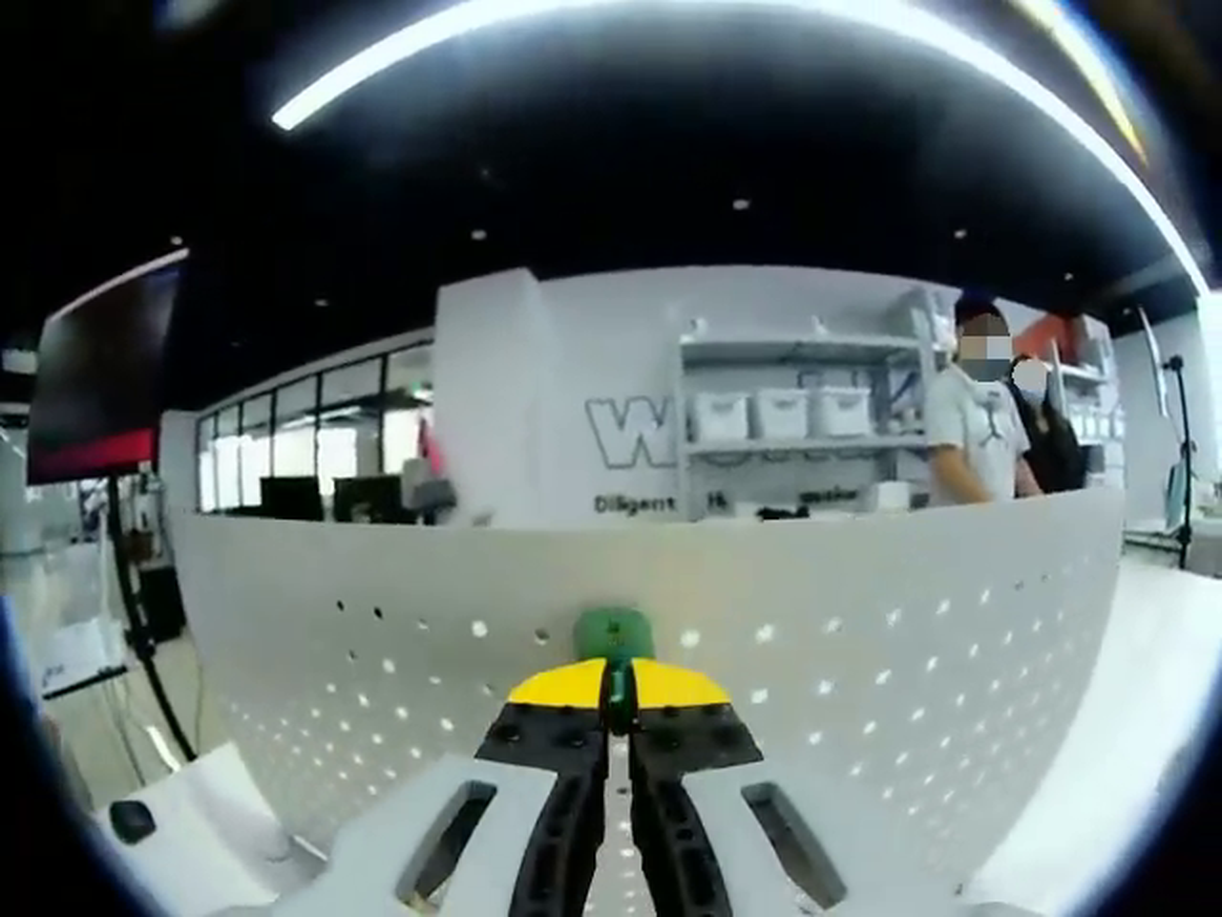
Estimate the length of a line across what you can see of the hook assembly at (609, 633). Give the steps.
Physical size ≈ 2.6 cm
Opposite edges: (573, 633), (652, 633)
Size in pixels = 652 - 573 = 79 px
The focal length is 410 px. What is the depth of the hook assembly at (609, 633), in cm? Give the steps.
Depth = focal length * physical size / size in pixels = 410 * 2.6 / 79 = 13.5 cm
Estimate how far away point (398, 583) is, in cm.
14.2
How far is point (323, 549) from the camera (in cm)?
14.8
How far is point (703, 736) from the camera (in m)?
0.066
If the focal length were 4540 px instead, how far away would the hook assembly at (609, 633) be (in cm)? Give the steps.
Depth = focal length * physical size / size in pixels = 4540 * 2.6 / 79 = 149.4 cm
